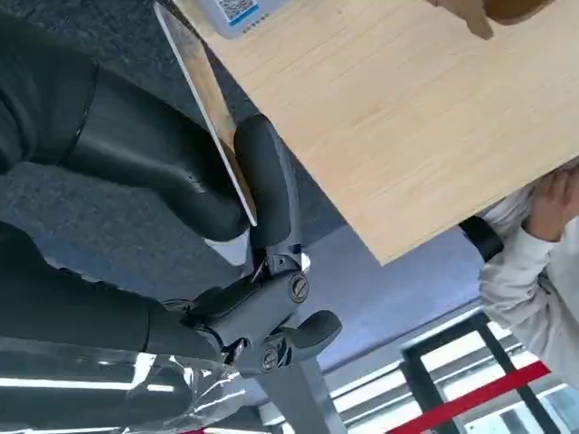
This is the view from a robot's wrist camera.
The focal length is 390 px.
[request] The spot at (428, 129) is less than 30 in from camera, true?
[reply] Yes.
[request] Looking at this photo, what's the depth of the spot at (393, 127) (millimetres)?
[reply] 421 mm.
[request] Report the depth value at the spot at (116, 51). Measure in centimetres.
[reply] 98.1 cm.
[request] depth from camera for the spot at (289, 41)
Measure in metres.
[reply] 0.312 m.
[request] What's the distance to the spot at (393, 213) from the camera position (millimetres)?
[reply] 541 mm.
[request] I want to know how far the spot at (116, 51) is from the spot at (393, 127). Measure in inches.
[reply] 33.6 in.
